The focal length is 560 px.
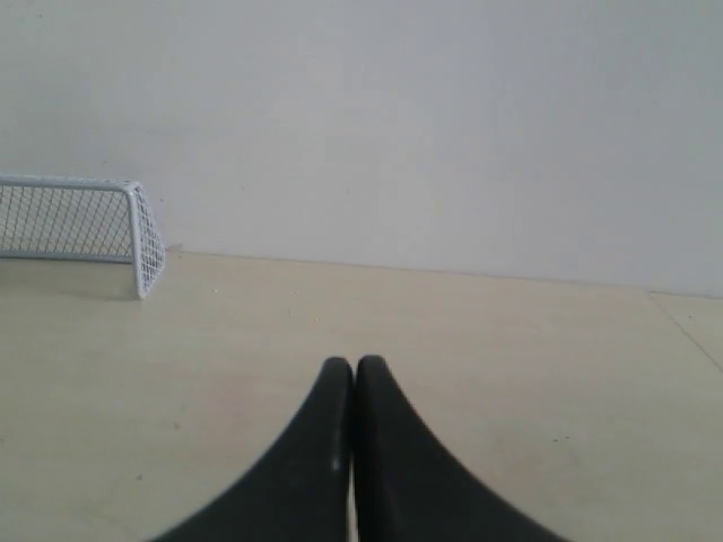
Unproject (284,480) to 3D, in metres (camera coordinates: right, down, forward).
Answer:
(-0.010, 0.030, 0.072)

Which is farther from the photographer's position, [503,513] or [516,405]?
[516,405]

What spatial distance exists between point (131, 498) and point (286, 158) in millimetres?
392

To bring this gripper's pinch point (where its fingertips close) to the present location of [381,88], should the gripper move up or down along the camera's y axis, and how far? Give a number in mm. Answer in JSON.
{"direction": "up", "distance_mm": 205}

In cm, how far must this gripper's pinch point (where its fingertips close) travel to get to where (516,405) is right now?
38.6

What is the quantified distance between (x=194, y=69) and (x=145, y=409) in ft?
1.188

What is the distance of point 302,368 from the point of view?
19.41 inches

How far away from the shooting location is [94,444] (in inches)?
15.62

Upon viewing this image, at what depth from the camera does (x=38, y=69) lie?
61.5cm

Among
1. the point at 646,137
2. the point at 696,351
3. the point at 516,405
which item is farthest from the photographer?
the point at 646,137

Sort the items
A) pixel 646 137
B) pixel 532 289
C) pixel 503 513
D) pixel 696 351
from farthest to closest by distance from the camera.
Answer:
pixel 532 289, pixel 646 137, pixel 696 351, pixel 503 513

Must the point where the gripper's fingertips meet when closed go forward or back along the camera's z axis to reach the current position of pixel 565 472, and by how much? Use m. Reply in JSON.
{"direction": "forward", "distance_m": 0.284}

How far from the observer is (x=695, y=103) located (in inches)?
23.41

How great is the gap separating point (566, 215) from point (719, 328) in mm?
202

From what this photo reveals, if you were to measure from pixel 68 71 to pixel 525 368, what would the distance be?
0.570 m

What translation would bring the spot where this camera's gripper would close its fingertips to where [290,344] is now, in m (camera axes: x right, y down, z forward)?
(-0.065, 0.060, 0.406)

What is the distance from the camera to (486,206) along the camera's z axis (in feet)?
2.151

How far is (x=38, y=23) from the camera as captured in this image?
0.595 m

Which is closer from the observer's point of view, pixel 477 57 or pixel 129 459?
pixel 129 459

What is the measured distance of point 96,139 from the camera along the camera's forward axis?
0.645 meters

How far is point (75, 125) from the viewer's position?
0.640 metres

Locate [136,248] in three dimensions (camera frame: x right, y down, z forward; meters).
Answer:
(-0.225, 0.001, 0.562)

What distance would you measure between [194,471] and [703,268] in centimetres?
61.6

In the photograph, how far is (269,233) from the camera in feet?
2.246

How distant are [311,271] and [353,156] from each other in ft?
0.483

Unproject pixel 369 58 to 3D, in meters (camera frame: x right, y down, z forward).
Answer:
(0.010, -0.201, 0.591)
